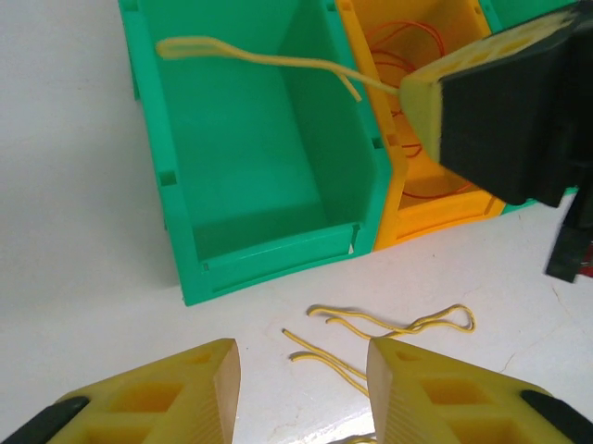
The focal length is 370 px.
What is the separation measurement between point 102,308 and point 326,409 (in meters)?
0.152

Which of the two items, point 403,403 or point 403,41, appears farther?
point 403,41

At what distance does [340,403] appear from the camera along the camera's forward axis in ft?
0.786

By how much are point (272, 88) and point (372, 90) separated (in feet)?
0.311

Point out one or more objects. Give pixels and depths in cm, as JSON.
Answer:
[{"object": "green bin", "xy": [269, 264], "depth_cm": 20.4}]

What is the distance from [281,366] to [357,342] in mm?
57

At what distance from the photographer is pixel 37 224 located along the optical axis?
207mm

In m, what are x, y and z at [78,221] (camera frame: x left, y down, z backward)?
(0.129, 0.000, -0.214)

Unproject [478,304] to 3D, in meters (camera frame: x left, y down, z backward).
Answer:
(-0.148, 0.068, -0.296)

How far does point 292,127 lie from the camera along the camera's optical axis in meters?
0.273

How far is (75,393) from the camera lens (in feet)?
0.217

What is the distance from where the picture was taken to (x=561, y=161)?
0.393 ft

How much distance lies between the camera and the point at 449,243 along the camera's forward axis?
0.301m

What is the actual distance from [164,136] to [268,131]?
0.112 meters

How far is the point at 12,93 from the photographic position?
0.218 meters

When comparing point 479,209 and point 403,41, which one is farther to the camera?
point 403,41

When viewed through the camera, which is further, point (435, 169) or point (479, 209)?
point (435, 169)

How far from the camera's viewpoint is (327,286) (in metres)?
0.256
